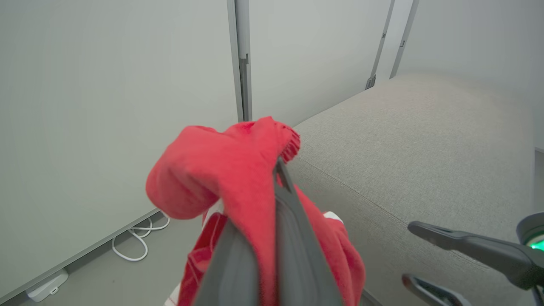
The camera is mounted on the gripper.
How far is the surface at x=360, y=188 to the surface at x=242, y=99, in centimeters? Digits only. 53
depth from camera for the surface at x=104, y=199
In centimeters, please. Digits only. 56
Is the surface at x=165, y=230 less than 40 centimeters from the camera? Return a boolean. False
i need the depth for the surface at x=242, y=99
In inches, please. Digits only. 31
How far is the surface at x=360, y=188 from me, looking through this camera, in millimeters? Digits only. 417
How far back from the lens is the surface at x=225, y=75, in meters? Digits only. 0.67
